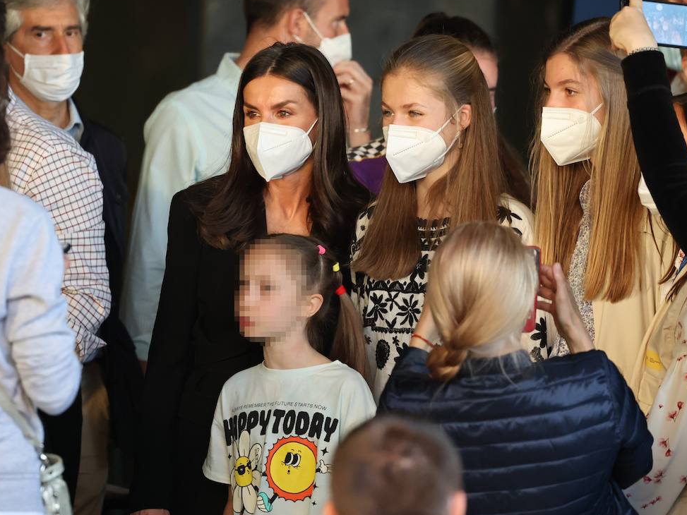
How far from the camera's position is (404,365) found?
542cm

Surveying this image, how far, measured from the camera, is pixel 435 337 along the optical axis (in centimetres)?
570

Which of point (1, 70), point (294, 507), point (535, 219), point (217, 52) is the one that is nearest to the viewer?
point (1, 70)

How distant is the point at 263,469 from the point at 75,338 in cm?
89

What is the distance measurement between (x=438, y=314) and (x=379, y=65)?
283 inches

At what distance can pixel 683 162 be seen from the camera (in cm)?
520

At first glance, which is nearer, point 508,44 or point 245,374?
point 245,374

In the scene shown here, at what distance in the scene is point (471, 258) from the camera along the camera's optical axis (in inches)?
206

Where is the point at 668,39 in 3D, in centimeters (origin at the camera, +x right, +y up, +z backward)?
(79, 53, -612)

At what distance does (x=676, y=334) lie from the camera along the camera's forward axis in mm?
6676

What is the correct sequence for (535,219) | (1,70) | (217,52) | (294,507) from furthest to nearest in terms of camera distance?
(217,52) → (535,219) → (294,507) → (1,70)

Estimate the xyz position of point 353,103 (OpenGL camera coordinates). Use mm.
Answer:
(39, 614, -9964)

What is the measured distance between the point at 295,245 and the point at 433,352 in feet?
3.83

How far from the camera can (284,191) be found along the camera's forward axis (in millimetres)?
7173

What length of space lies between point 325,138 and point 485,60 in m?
2.31

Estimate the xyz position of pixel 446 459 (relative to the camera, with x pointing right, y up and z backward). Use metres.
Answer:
(0.16, -0.32, -3.96)

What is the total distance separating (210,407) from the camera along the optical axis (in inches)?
265

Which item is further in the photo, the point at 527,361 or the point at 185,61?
the point at 185,61

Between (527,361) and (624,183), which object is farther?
(624,183)

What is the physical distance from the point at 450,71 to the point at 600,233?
24.8 inches

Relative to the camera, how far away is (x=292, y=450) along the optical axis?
6.04 meters

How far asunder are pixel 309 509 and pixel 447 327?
89cm

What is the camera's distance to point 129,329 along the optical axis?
339 inches
